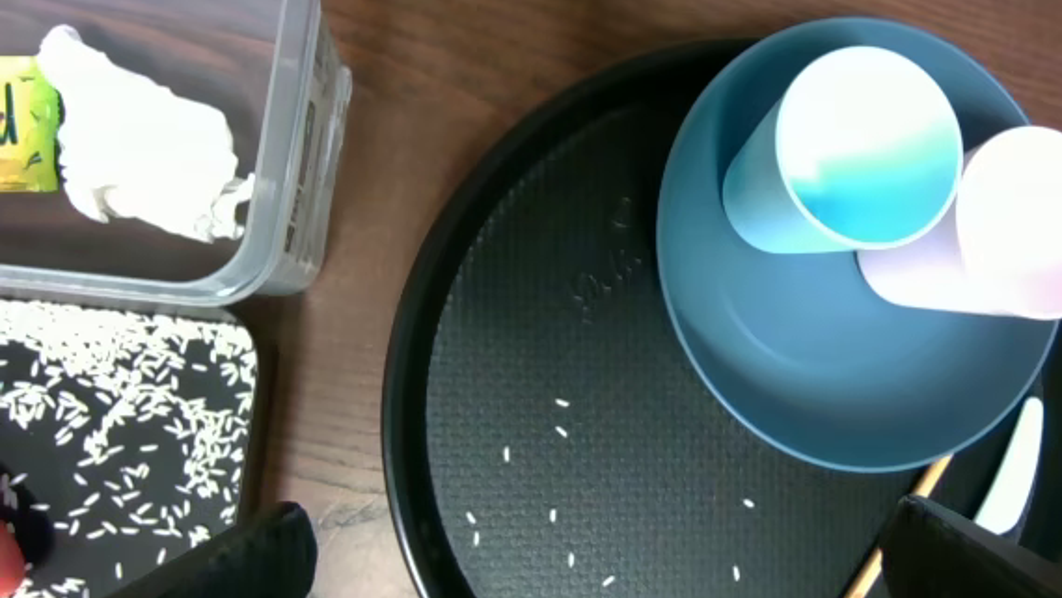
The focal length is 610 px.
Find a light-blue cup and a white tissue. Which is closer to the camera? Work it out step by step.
Light-blue cup: pixel (843, 177), depth ≈ 26.7 cm
White tissue: pixel (146, 159), depth ≈ 23.4 cm
Comparison: 23.4 < 26.7
Closer: white tissue
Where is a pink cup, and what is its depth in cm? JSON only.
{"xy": [1016, 258], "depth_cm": 23.5}
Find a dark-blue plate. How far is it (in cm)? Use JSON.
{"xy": [867, 382], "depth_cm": 30.4}
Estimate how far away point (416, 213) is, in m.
0.280
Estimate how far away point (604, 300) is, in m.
0.291
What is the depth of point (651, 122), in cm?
29.9
